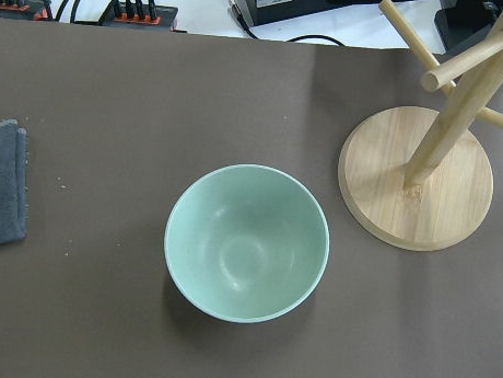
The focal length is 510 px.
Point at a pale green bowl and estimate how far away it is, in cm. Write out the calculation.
Position in the image: (246, 243)
Opposite edges: (164, 243), (328, 243)
Size in the image = 328 - 164 = 164 px
Actual size ≈ 13.3 cm
Distance from the camera = focal length · actual size / size in the image = 510 · 13.3 / 164 = 41.4 cm
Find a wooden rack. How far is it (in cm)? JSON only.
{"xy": [418, 174], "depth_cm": 46.4}
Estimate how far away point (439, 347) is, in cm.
44.0
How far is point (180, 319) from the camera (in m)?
0.442
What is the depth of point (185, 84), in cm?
53.0
